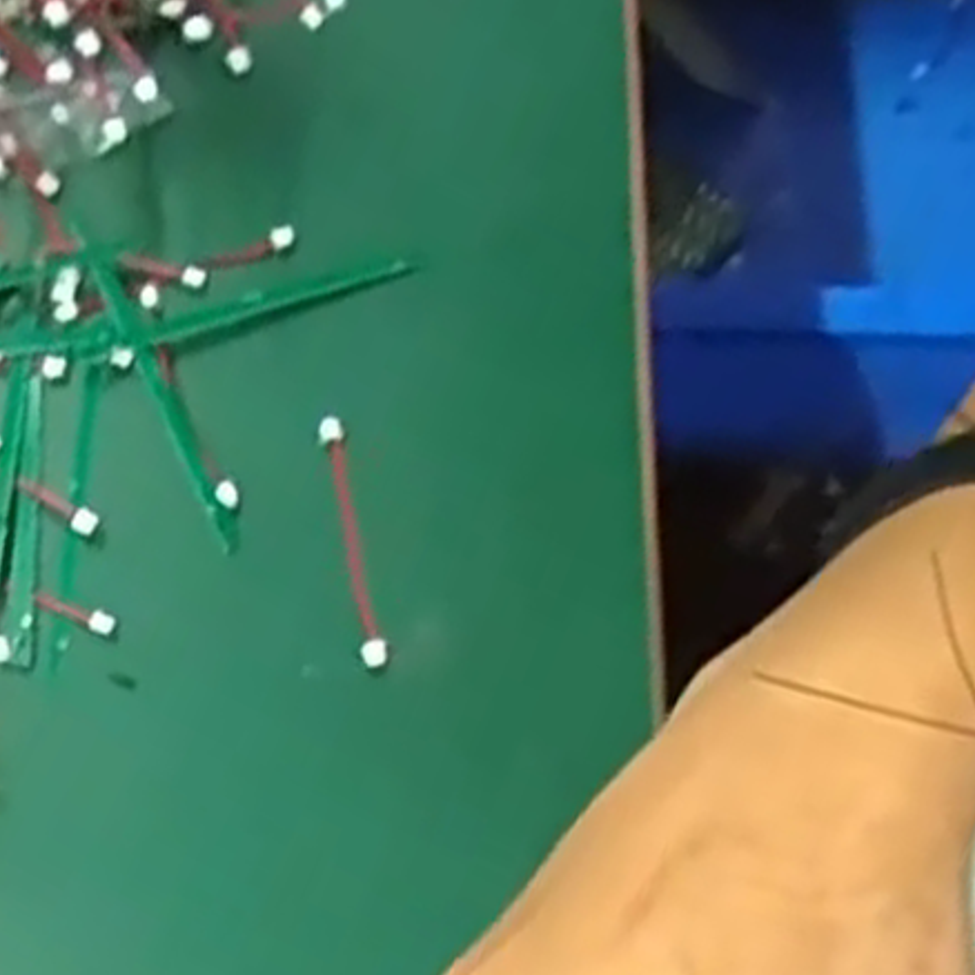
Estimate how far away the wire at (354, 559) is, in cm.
37.5
